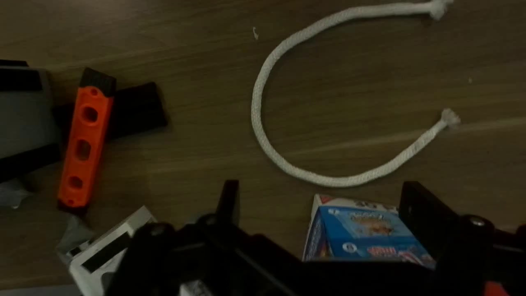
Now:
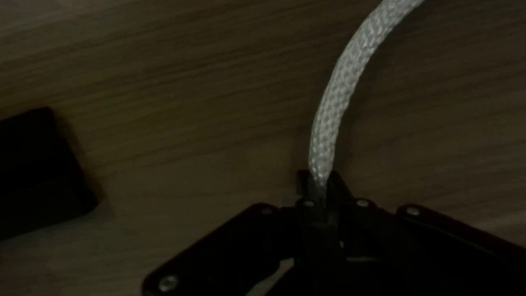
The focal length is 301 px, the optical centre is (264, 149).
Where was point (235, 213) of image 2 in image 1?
[225, 133]
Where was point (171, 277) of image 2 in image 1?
on the gripper
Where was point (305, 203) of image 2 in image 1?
on the gripper
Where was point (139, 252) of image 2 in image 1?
[182, 149]
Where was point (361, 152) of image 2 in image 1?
[279, 109]
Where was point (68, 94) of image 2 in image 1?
[162, 77]
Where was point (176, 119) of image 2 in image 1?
[204, 90]
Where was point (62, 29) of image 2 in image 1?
[164, 52]
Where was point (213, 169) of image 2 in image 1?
[217, 113]
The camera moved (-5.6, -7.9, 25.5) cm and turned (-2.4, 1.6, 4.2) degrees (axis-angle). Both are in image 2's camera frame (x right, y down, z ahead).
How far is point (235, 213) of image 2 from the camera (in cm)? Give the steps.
Match in image 1: (225, 133)
Lens distortion: small
With the camera's turn undone = (225, 133) rotated by (2.4, -1.6, -4.2) degrees = (215, 123)
Parallax in y = 123 - 213 = -90 px
Pixels from centre = 123 - 149 = -26 px
Depth = (focal length × move down - pixels from centre × move ahead) / parallax = (301 × (-7.9) - (-26) × 25.5) / (-90) = (-2377.9 - (-663)) / (-90) = -1714.9 / (-90) = 19.1 cm
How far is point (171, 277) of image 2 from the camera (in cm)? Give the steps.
Match in image 1: it moves with the camera, so can't triangulate
Depth by eye ≈ 8.5 cm
